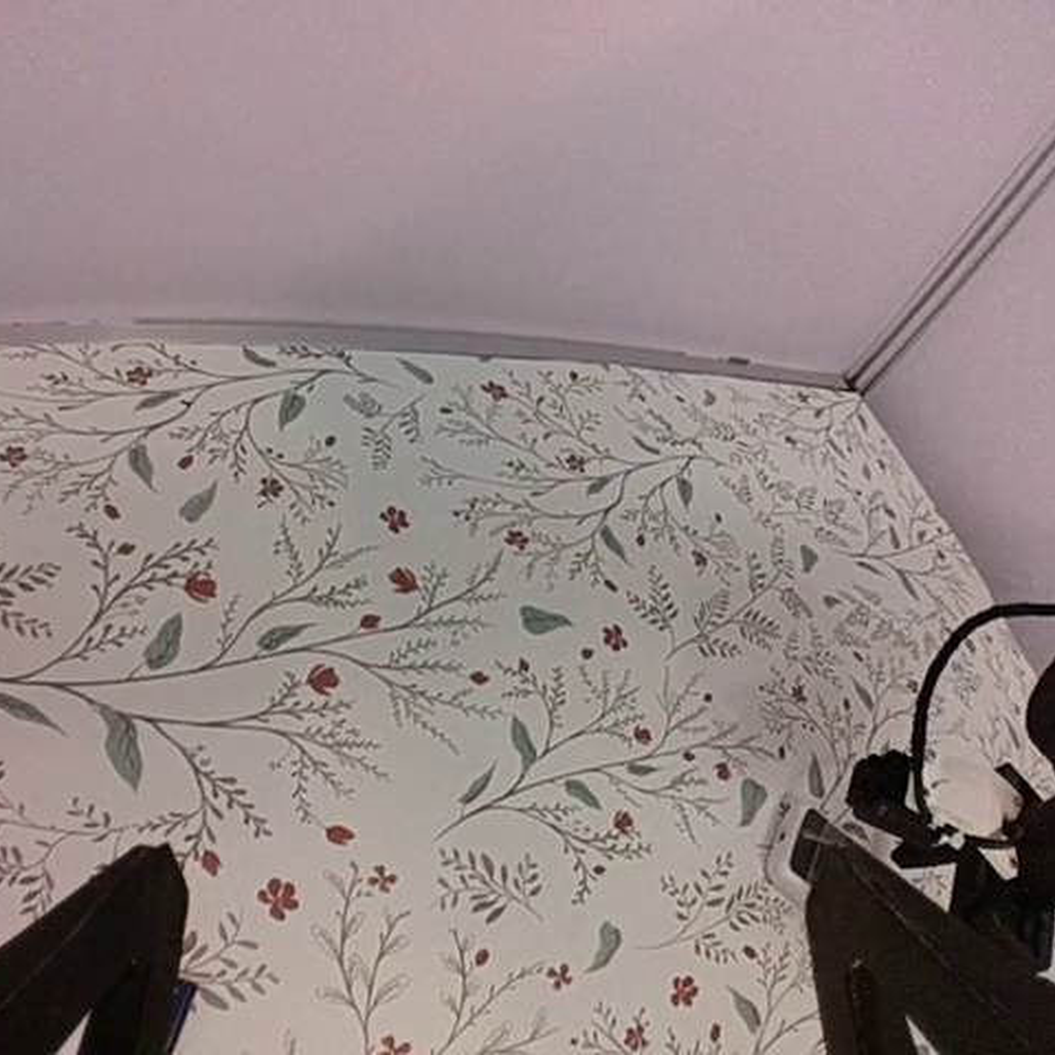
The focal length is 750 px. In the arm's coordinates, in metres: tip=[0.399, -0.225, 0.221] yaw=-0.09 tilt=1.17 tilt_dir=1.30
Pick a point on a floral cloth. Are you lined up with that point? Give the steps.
Floral cloth: at (464, 658)
Spot straight below the gripper: (275, 980)
Error right in the image ≈ 0.075 m
Error up in the image ≈ 0.167 m
Image right, in the arm's axes = (cos(yaw), sin(yaw)) = (cos(-0.09), sin(-0.09)) = (0.996, -0.090)
Image up, in the arm's axes = (-sin(yaw), cos(yaw)) = (0.090, 0.996)
Move = error right * image right + error up * image up = 0.075 * (0.996, -0.090) + 0.167 * (0.090, 0.996) = (0.090, 0.160) m
New position = tip + move = (0.399, -0.225) + (0.090, 0.160) = (0.489, -0.065) m
Length of the move = sqrt(0.090^2 + 0.160^2) = 0.184 m
Lined up (within 0.02 m)? 0.184 >= 0.02, so no
